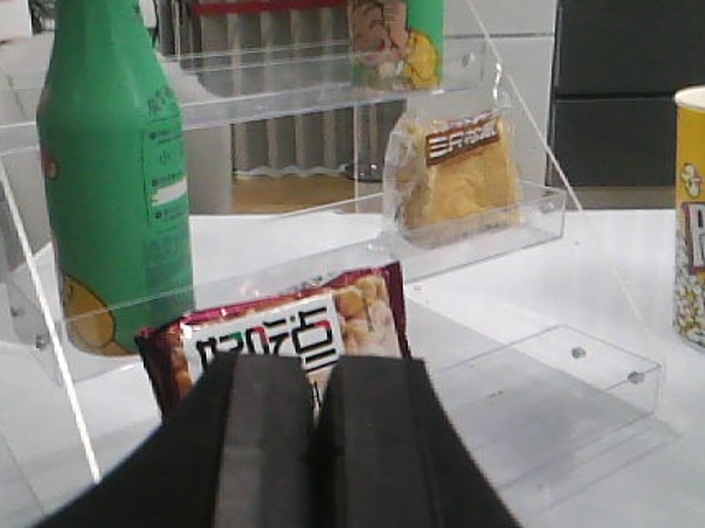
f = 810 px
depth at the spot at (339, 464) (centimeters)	8.9
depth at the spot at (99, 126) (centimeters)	34.9
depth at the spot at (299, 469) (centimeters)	8.9
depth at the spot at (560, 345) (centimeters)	61.2
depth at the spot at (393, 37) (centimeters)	52.6
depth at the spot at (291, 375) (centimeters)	10.9
